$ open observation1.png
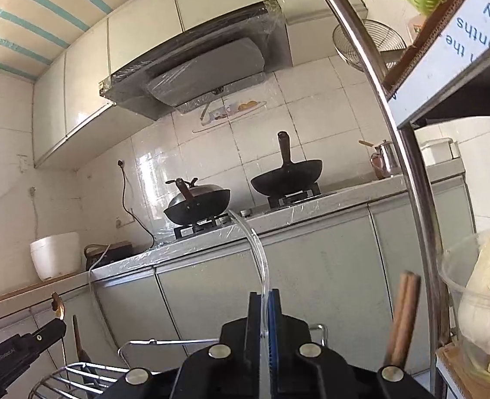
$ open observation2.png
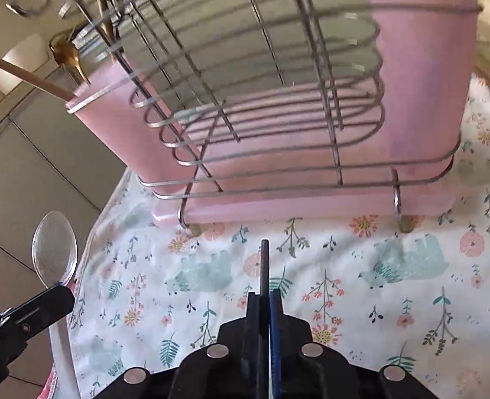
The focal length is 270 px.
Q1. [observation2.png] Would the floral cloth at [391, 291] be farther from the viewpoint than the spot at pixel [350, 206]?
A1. No.

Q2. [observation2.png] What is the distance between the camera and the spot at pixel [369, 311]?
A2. 14.9 centimetres.

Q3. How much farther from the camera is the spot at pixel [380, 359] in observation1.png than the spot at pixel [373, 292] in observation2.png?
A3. 57.9 centimetres.

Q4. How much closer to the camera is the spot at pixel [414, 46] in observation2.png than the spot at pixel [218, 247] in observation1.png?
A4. 78.8 centimetres.

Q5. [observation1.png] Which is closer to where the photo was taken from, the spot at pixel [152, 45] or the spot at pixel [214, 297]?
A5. The spot at pixel [214, 297].

